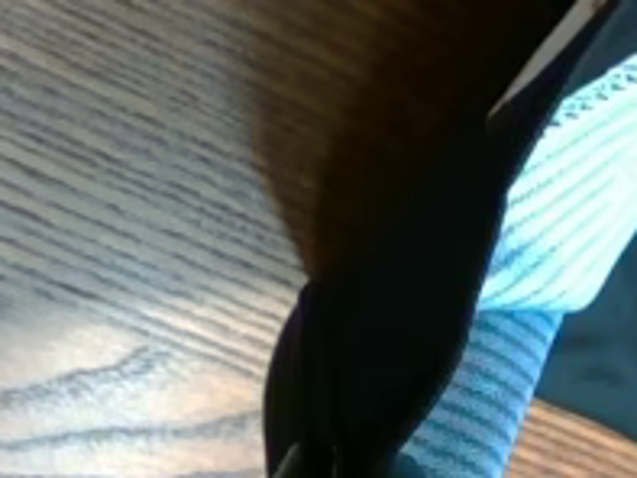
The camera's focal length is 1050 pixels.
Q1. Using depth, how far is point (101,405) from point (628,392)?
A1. It's about 10.8 cm.

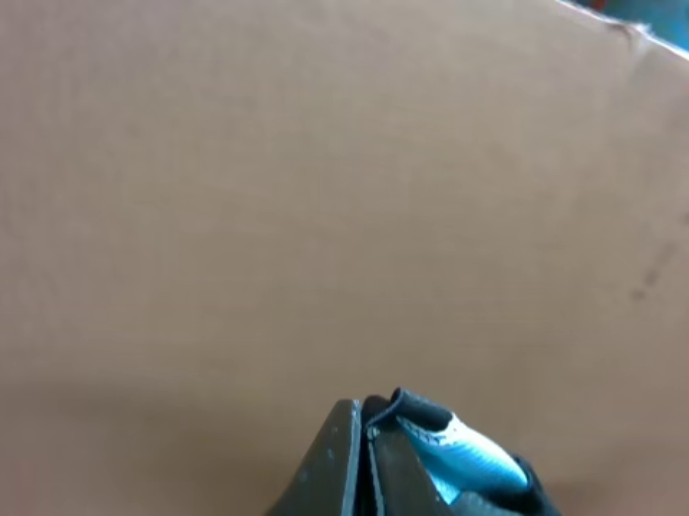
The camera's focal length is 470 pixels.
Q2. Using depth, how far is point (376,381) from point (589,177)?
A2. It's about 29.4 cm.

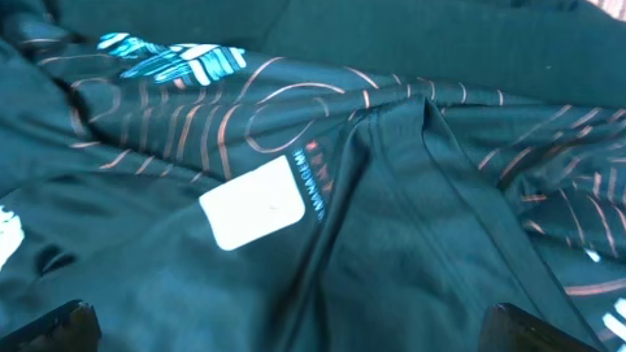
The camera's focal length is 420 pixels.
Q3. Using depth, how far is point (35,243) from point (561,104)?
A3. It's about 22.8 cm.

